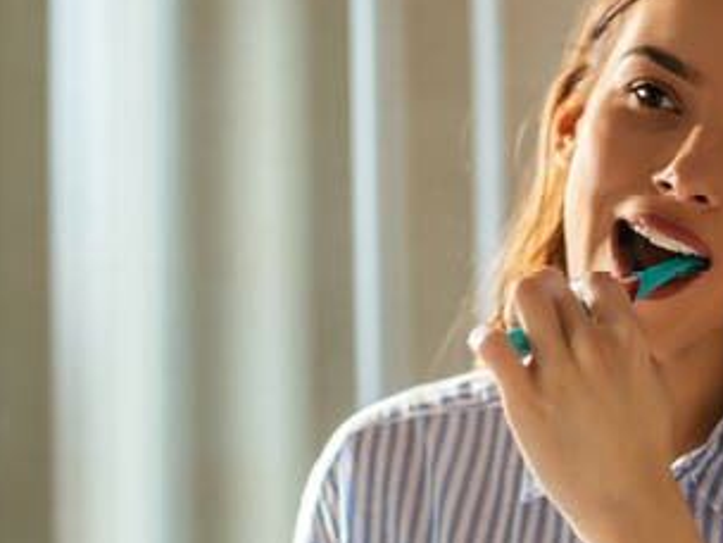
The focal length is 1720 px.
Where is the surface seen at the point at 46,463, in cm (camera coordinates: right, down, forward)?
(-17, 10, 99)

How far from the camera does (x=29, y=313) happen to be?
3.31 ft

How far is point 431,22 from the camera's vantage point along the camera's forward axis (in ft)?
2.97

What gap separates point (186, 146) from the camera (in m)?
0.96

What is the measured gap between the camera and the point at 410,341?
0.79 m

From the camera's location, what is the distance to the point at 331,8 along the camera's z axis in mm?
968

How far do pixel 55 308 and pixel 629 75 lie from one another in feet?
1.59

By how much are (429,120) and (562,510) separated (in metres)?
0.36

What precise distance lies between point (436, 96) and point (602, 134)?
0.28 meters

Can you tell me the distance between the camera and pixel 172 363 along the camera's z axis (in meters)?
0.97

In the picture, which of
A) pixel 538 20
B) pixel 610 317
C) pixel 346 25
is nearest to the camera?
pixel 610 317

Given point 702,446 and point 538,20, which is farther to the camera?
point 538,20

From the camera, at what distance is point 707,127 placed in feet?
1.83

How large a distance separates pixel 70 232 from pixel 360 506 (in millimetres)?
355

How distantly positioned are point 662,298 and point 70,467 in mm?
500

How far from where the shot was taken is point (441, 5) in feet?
2.95

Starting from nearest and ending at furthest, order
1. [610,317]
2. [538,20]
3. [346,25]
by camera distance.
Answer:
[610,317] → [538,20] → [346,25]

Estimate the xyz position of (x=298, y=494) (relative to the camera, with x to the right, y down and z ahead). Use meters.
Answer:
(-0.03, 0.10, 0.77)

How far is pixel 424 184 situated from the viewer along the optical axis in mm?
871

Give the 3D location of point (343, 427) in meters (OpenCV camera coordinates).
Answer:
(-0.01, 0.07, 0.75)

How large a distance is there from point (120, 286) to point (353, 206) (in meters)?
0.14

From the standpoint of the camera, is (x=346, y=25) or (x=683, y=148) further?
(x=346, y=25)
